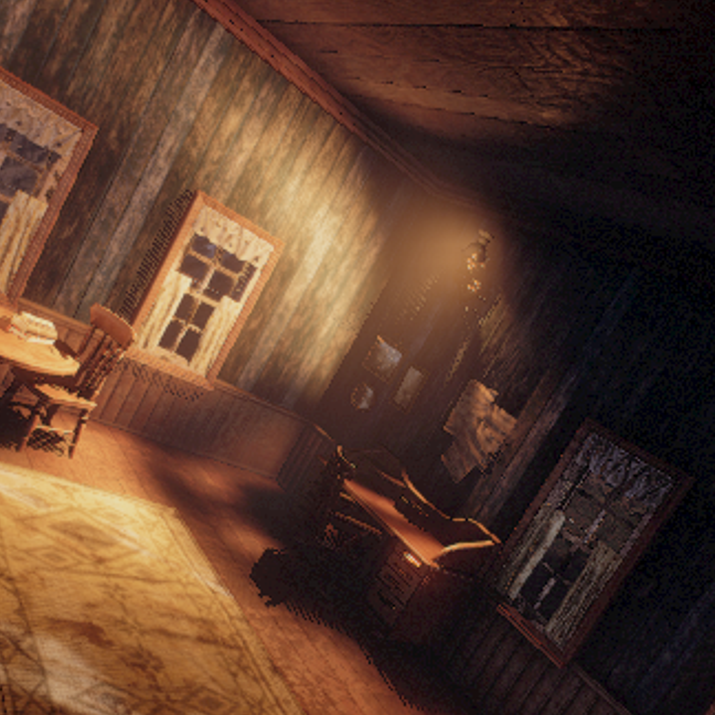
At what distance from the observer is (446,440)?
22.3 ft

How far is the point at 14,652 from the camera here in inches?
130

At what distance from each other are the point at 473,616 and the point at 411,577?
0.73 meters

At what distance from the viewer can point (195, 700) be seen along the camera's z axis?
3.59 metres

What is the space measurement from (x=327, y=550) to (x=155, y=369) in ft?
8.75

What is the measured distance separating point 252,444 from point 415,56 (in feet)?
15.0

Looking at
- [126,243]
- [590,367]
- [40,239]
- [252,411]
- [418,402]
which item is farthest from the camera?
[252,411]

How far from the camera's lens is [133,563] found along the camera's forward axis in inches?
184

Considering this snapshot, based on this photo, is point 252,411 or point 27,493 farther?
point 252,411

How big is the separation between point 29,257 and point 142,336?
1.20m

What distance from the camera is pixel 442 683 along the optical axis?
215 inches

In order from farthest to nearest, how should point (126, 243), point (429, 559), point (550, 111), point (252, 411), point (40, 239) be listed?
point (252, 411), point (126, 243), point (40, 239), point (429, 559), point (550, 111)

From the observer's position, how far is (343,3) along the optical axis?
512 cm

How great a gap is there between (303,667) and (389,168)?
534 centimetres

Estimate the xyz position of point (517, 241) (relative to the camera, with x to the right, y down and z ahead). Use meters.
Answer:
(1.59, -1.08, 7.15)

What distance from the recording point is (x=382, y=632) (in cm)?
549

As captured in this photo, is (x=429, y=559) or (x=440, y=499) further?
(x=440, y=499)

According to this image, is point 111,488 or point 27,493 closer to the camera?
point 27,493

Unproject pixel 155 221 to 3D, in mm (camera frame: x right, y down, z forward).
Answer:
(-1847, -1182, 6904)

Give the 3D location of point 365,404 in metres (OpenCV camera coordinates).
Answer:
(0.10, 0.58, 7.84)

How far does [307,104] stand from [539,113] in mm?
3053

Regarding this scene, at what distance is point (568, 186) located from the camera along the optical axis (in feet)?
19.2

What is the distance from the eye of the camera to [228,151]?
23.1 feet
